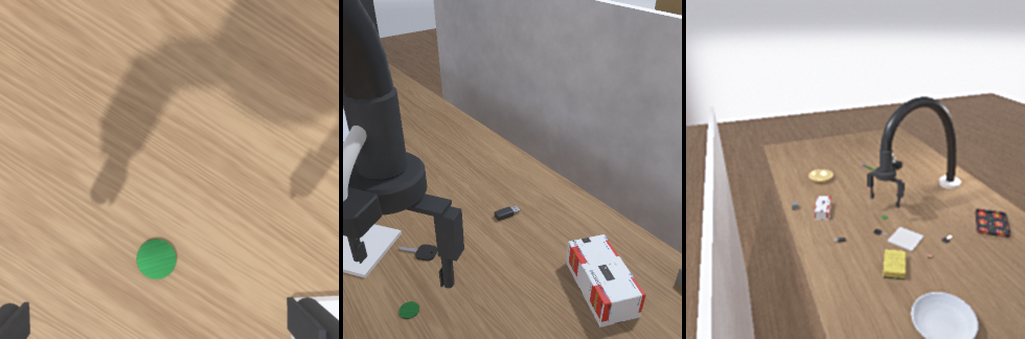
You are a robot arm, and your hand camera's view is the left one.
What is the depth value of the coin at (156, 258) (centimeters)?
18.4 centimeters.
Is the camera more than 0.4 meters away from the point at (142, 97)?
No.
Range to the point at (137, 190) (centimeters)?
18.4 centimeters.
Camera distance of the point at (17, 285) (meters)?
0.181 meters.
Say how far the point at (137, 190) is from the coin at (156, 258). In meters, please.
0.042 meters.
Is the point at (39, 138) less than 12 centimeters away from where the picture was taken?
No.
